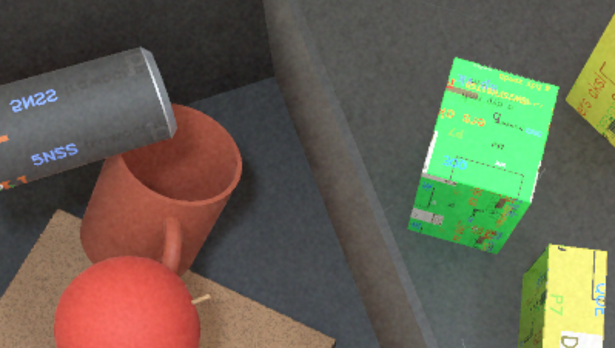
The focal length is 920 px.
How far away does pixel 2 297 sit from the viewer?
0.632m

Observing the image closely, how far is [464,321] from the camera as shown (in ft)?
2.117

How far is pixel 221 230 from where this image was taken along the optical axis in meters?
0.670

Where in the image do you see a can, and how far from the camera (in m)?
[33, 128], 0.504 m

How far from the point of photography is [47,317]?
0.627 m

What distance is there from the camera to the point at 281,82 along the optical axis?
673mm

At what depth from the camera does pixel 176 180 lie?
2.104 ft

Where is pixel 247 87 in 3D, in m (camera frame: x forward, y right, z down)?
(0.706, -0.044, -0.065)

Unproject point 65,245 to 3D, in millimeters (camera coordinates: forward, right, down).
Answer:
(642, -159, 48)

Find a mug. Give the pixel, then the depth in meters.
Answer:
(171, 174), 0.639 meters

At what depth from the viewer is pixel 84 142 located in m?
0.513

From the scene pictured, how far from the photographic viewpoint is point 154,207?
549 millimetres
